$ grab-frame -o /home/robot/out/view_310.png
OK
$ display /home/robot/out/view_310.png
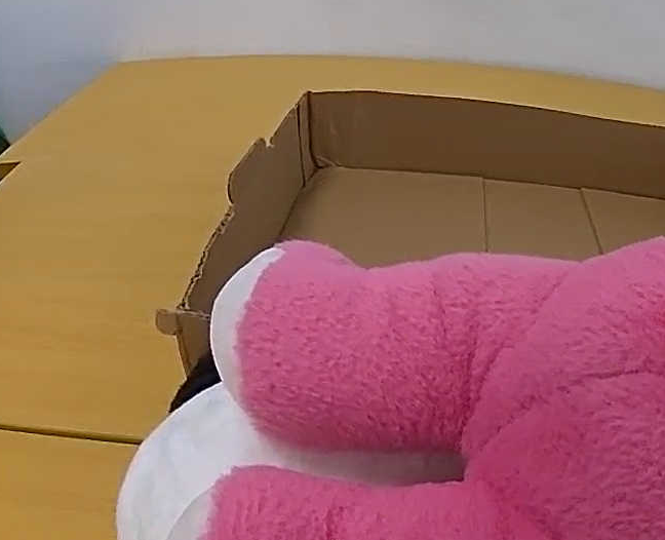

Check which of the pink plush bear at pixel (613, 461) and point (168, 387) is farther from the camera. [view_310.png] Point (168, 387)
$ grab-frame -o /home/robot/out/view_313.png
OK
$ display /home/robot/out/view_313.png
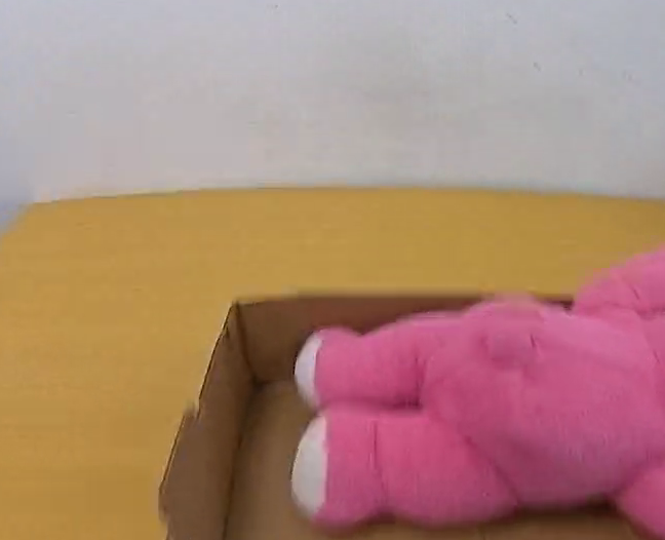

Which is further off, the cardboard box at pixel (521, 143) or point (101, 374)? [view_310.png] The cardboard box at pixel (521, 143)
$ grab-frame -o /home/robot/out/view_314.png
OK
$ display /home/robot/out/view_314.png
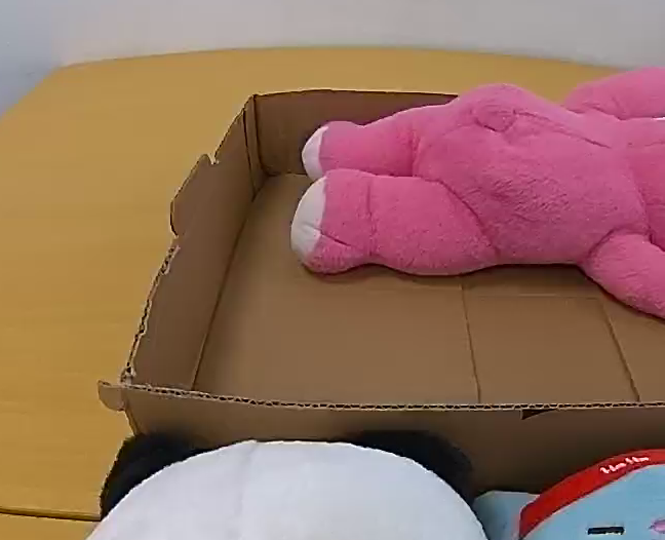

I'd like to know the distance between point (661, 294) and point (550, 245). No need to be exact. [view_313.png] 32 cm
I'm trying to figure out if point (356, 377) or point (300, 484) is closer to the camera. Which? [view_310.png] Point (300, 484)
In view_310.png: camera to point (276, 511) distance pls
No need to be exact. 15 cm
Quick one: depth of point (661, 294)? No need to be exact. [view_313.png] 43 cm
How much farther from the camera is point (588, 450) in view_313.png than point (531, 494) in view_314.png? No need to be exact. 5 cm
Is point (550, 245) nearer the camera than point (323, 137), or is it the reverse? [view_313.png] Point (550, 245)
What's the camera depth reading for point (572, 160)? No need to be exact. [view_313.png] 88 cm
